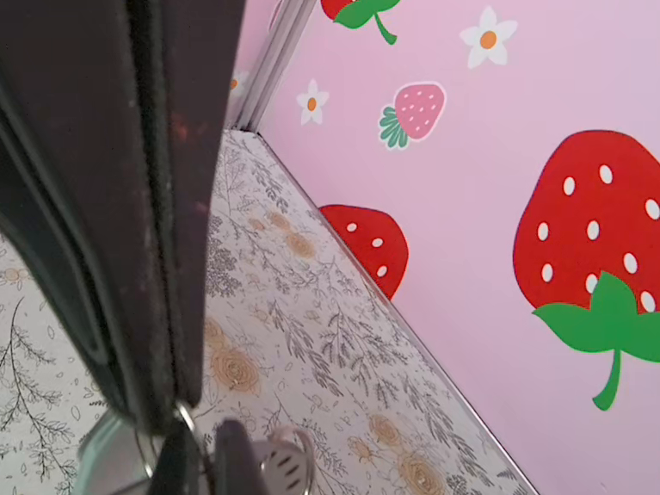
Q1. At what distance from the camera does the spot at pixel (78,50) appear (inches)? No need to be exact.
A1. 2 inches

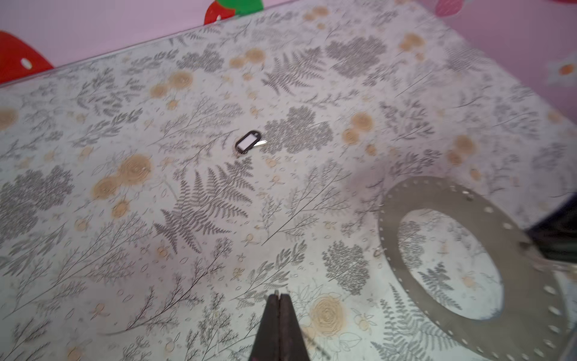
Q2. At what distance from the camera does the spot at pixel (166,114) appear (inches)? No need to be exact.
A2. 13 inches

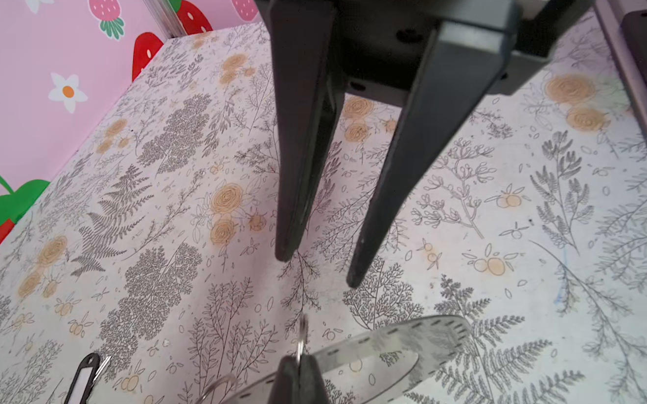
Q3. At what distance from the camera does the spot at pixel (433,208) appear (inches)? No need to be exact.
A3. 11 inches

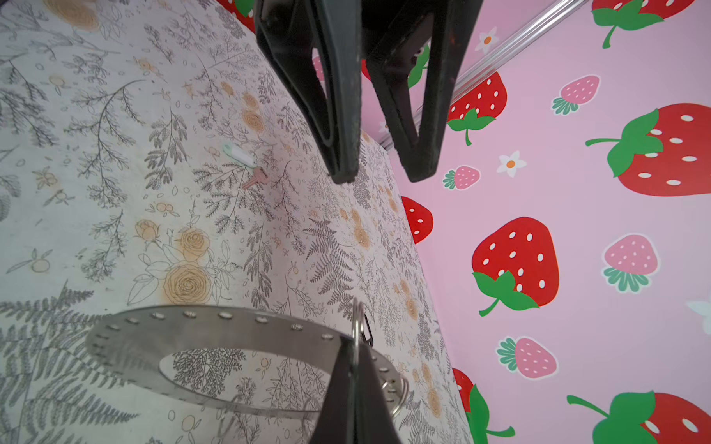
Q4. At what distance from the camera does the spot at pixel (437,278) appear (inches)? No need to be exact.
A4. 26 inches

